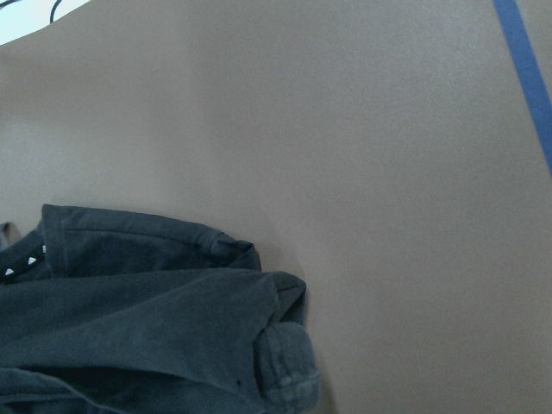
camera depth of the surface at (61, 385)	25.4 centimetres
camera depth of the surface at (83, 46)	30.9 centimetres
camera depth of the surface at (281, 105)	24.8 centimetres
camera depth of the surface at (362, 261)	22.5 centimetres
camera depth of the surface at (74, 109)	30.8 centimetres
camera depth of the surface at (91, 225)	28.7 centimetres
